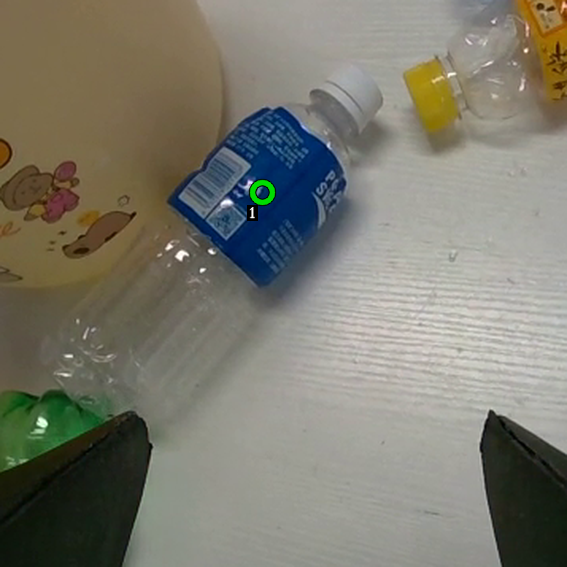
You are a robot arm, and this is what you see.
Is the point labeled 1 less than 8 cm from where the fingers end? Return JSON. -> {"value": false}
